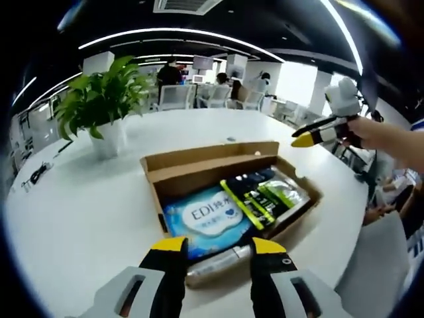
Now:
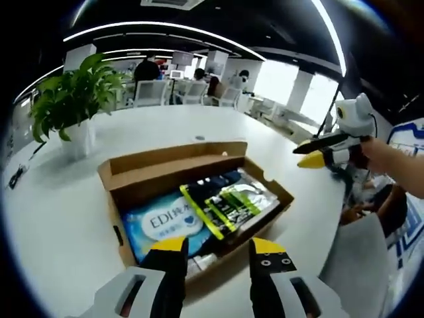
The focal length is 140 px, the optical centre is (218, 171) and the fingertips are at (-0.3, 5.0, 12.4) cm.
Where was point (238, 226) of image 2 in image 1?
[276, 217]
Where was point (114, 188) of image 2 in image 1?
[157, 180]
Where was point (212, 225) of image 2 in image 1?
[252, 216]
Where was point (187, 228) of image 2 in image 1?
[227, 220]
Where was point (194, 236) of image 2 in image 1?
[234, 227]
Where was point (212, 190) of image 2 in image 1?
[250, 185]
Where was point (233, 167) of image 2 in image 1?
[267, 165]
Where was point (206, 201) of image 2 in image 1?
[246, 195]
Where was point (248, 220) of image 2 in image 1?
[284, 213]
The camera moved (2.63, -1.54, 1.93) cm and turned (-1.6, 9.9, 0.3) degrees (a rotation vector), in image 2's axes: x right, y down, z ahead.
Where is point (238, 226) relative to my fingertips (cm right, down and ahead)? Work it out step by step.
Match in image 1: (276, 217)
Lens distortion: too large to triangulate
Depth by eye ≈ 19.9 cm
Right of the camera ≈ 3.0 cm
Down from the camera ≈ 8.3 cm
Offset = (right, down, depth) − fingertips = (3.0, 8.3, 19.9) − (-0.3, 5.0, 12.4) = (3.3, 3.3, 7.5) cm
If I closed now, would that point be between the fingertips? no
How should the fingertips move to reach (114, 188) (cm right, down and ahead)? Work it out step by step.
Match in image 1: (157, 180)
Lens distortion: too large to triangulate
Depth by eye ≈ 16.4 cm
Right of the camera ≈ -15.6 cm
Down from the camera ≈ 2.6 cm
Offset = (right, down, depth) − fingertips = (-15.6, 2.6, 16.4) − (-0.3, 5.0, 12.4) = (-15.3, -2.4, 4.0) cm
If I closed now, would that point be between the fingertips? no
